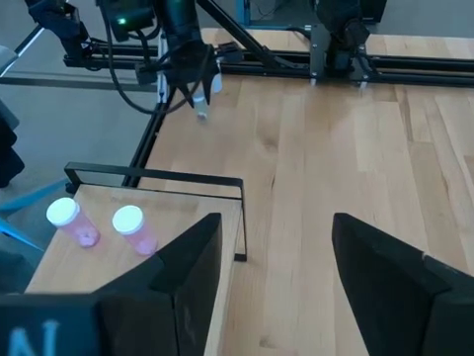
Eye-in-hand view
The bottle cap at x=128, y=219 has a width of 2.7 centimetres.
